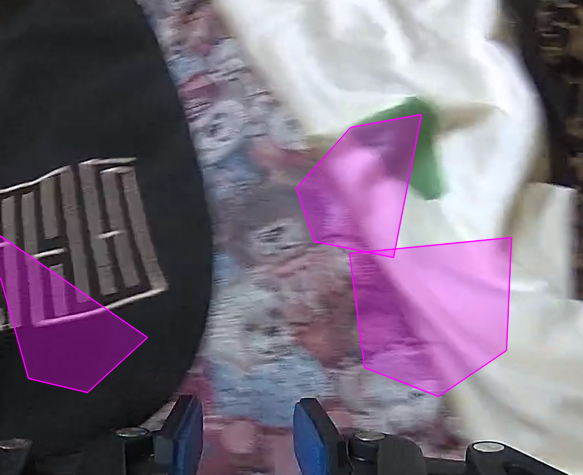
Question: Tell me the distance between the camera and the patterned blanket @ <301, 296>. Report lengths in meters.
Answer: 0.203 metres

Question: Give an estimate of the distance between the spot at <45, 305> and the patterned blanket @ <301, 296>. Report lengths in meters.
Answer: 0.100 metres

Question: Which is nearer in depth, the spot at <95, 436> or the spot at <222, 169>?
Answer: The spot at <95, 436>

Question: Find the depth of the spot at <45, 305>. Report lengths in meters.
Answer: 0.198 metres

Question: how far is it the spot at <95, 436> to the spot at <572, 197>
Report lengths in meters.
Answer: 0.223 metres

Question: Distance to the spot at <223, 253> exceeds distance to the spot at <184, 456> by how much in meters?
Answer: 0.122 metres

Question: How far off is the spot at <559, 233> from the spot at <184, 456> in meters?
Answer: 0.195 metres

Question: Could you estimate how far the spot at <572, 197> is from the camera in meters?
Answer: 0.228 metres

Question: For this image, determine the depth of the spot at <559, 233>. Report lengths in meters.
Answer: 0.224 metres

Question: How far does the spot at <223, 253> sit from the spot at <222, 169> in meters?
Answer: 0.040 metres

